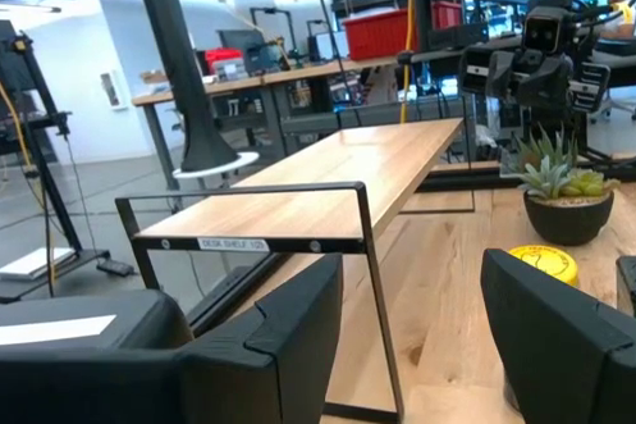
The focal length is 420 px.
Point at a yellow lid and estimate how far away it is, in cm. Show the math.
Position in the image: (545, 258)
Edge pixels: (522, 246), (576, 273)
Apparent size = sqrt((576 - 522)^2 + (273 - 246)^2) = 60 px
Physical size: about 3.9 cm
Depth = focal length * physical size / apparent size = 420 * 3.9 / 60 = 27.3 cm
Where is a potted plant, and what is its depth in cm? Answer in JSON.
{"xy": [568, 192], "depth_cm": 47.7}
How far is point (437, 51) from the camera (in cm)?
110.9
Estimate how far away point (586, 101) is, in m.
0.500
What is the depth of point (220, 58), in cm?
342.6
